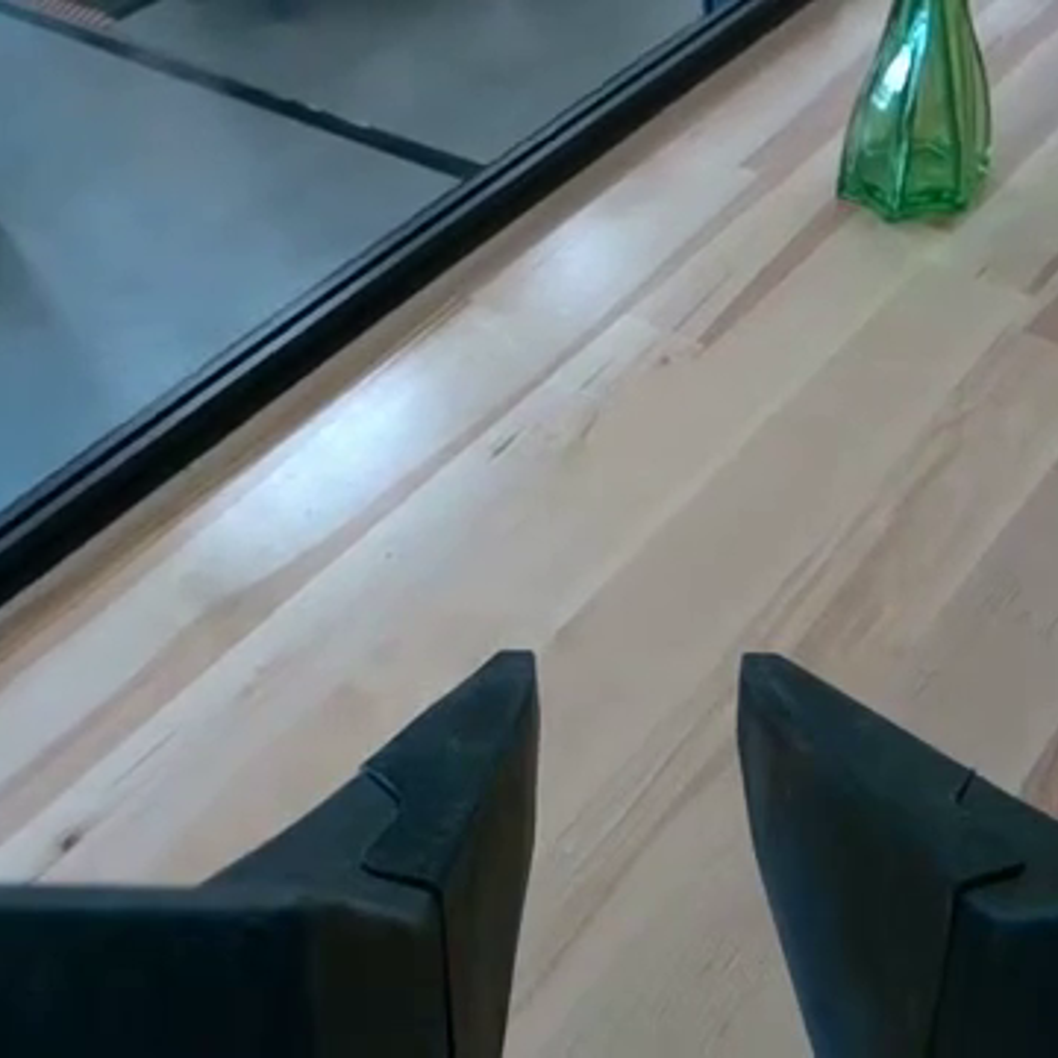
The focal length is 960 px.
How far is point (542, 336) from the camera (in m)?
0.42
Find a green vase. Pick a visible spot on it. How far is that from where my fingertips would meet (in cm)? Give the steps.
Where the fingertips would meet: pixel (649, 705), depth ≈ 11.0 cm
Green vase: pixel (918, 148), depth ≈ 40.5 cm
Forward = object depth - fingertip depth = 40.5 - 11.0 = 29.5 cm
Right of the fingertips ≈ 14.2 cm
Down from the fingertips ≈ -18.6 cm
Total distance = √(forward² + right² + down²) = √(29.5² + 14.2² + (-18.6)²) = 37.7 cm
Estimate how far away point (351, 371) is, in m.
0.43
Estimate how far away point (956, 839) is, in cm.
6.5
